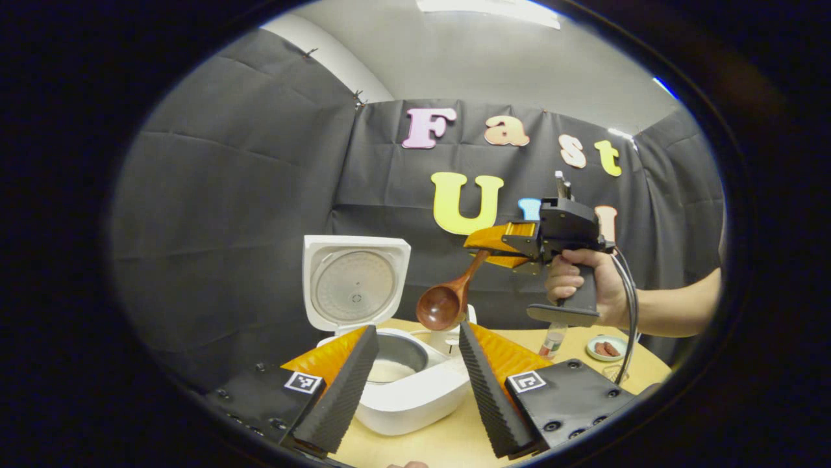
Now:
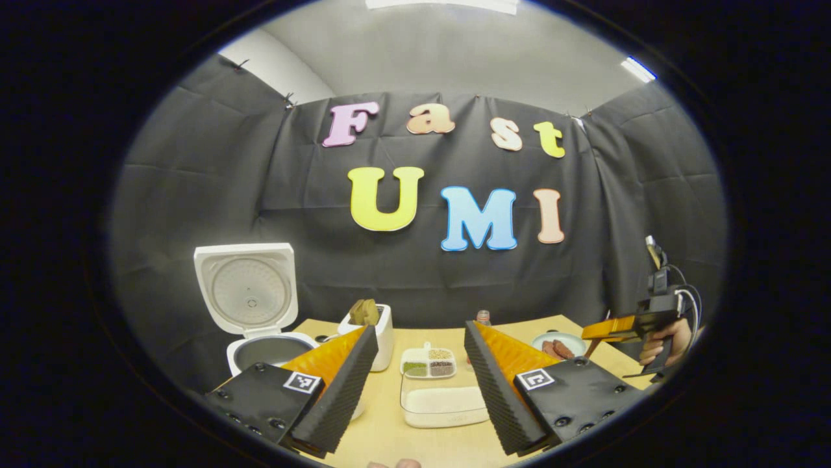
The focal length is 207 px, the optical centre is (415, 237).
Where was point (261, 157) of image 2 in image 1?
[336, 152]
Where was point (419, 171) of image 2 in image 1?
[499, 181]
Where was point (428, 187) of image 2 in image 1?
[505, 196]
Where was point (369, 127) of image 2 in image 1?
[448, 133]
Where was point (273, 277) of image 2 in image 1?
[385, 272]
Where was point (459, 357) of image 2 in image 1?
hidden
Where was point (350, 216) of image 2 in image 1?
[432, 217]
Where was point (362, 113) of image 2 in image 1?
[440, 118]
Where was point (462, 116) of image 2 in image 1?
[534, 131]
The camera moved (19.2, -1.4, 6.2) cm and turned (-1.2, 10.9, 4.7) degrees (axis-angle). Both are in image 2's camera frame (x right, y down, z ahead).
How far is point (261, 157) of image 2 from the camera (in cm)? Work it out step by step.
Same point in image 1: (336, 152)
Lens distortion: too large to triangulate
Estimated depth ≈ 84.7 cm
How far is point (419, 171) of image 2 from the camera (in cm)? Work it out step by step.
Same point in image 1: (499, 181)
Lens distortion: too large to triangulate
Estimated depth ≈ 94.9 cm
